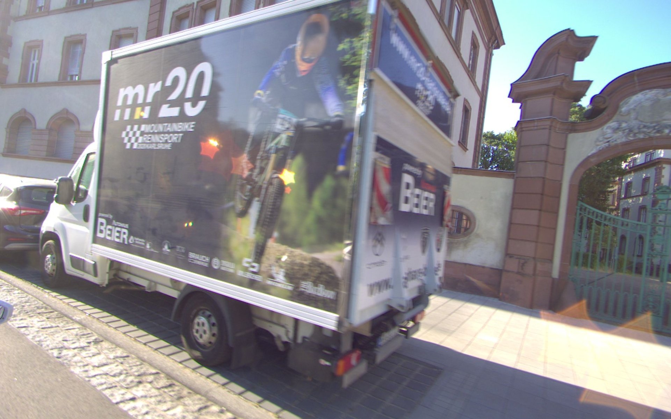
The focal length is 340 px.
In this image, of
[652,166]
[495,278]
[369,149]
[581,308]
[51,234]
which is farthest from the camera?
[652,166]

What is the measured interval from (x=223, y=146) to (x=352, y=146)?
4.00ft

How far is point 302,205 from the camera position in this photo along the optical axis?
99.2 inches

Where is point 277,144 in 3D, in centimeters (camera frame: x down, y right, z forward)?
(-55, -46, 266)

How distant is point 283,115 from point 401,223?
4.08 ft

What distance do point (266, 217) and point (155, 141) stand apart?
1.67 m

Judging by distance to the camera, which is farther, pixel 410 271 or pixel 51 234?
pixel 51 234

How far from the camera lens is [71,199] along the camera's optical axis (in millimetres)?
4703

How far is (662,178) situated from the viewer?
46.0 m

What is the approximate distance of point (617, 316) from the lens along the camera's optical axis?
7.50 m

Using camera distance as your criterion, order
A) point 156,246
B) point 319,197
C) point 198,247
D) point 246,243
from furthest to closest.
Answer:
point 156,246
point 198,247
point 246,243
point 319,197

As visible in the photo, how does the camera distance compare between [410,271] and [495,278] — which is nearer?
[410,271]

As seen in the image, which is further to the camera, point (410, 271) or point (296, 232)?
point (410, 271)

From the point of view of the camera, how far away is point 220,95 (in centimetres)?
298

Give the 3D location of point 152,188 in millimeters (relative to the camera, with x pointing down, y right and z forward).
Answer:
(-291, -1847, 3452)

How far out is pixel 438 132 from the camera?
3.55 m

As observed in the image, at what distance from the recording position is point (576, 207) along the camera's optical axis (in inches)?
309

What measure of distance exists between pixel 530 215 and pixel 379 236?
22.3 feet

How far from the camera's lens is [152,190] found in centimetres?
346

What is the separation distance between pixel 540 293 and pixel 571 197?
2.23 metres

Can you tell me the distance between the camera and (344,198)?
2331mm

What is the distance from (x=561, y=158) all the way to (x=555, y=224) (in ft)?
4.86

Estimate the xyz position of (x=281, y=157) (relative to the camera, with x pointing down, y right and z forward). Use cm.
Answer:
(-44, -42, 259)
